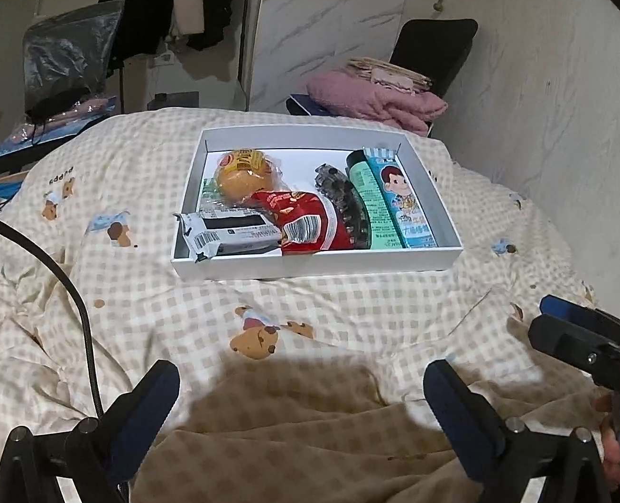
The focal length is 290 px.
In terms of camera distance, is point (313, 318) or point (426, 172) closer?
point (313, 318)

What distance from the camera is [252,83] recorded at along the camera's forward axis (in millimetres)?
1190

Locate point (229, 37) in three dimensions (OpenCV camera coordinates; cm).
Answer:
(-45.1, -127.8, 132.4)

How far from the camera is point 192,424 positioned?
14.2 cm

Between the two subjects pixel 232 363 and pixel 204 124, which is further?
pixel 204 124

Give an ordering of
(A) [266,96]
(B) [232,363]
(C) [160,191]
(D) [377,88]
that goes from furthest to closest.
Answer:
(A) [266,96] → (D) [377,88] → (C) [160,191] → (B) [232,363]

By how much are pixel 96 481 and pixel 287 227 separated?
0.691ft

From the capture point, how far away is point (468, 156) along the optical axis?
33.04 inches

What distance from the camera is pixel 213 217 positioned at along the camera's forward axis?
0.796 feet

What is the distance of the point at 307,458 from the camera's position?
0.118 meters

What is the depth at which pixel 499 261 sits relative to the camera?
1.270 ft

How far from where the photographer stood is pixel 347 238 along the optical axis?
0.257m

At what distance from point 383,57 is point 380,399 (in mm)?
1521

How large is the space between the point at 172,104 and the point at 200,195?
4.689 ft

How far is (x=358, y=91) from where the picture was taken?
720 millimetres

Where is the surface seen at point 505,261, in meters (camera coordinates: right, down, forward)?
(0.311, 0.009, 0.388)

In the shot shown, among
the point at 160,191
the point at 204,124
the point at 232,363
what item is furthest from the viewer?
the point at 204,124

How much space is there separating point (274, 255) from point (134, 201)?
0.184 meters

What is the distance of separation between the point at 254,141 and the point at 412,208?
21.0cm

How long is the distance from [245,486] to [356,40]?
1.557 m

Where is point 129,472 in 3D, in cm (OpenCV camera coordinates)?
(-4.8, 5.7, 4.9)

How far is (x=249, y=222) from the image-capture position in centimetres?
25.2

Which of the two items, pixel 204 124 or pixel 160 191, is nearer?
pixel 160 191
